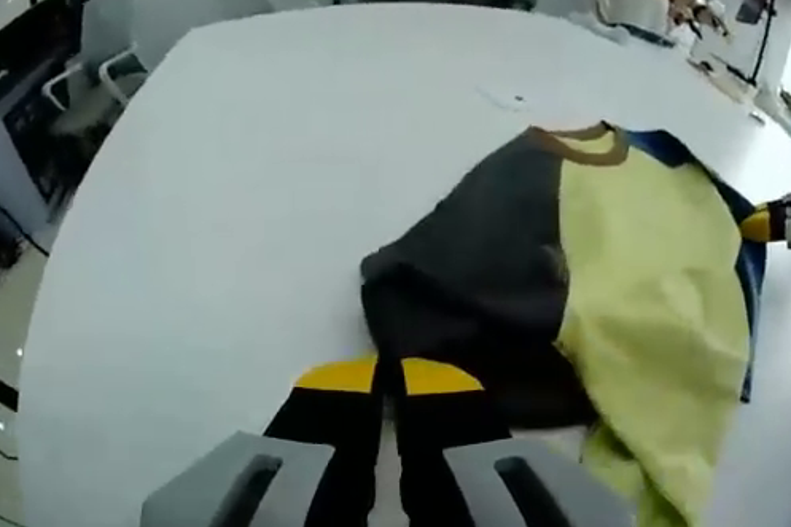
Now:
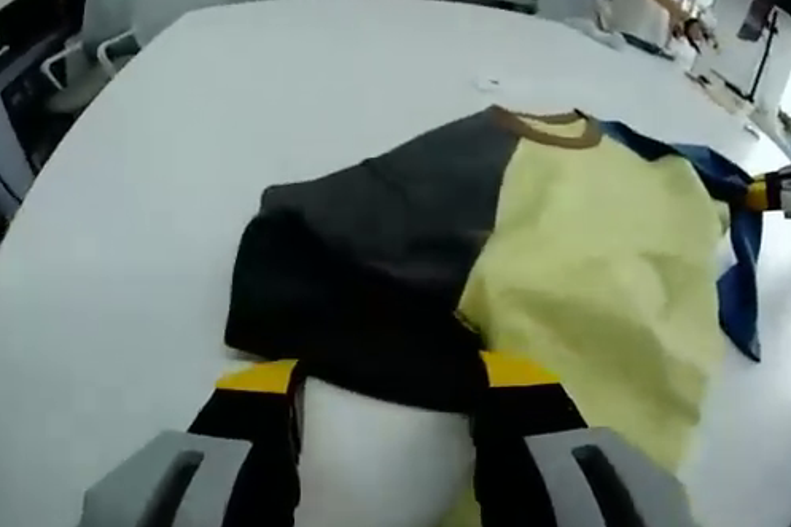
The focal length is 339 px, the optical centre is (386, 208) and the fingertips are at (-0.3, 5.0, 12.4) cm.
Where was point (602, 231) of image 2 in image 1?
[643, 250]
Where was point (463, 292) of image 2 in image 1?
[562, 323]
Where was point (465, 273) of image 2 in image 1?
[561, 305]
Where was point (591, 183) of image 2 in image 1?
[629, 200]
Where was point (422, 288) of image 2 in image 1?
[529, 325]
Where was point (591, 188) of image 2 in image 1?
[630, 205]
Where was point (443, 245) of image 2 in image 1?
[536, 281]
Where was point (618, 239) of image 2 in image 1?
[662, 257]
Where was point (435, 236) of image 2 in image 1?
[527, 272]
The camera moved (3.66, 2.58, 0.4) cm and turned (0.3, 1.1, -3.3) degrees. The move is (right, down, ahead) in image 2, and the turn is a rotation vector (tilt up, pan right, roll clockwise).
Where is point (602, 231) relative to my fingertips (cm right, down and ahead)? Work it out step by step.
Match in image 1: (643, 250)
Lens distortion: too large to triangulate
Depth by eye ≈ 18.5 cm
Right of the camera ≈ 13.8 cm
Down from the camera ≈ 1.5 cm
From the fingertips = (right, down, depth) - fingertips = (13.8, 1.5, 18.5) - (-0.3, 5.0, 12.4) = (14.1, -3.5, 6.1) cm
If I closed now, would that point be between the fingertips? no
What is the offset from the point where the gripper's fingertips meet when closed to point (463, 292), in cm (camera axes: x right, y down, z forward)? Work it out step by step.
Match in image 1: (562, 323)
Lens distortion: too large to triangulate
Depth by eye ≈ 13.9 cm
Right of the camera ≈ 3.3 cm
Down from the camera ≈ 3.6 cm
From the fingertips = (right, down, depth) - fingertips = (3.3, 3.6, 13.9) - (-0.3, 5.0, 12.4) = (3.6, -1.4, 1.5) cm
If I closed now, would that point be between the fingertips? maybe
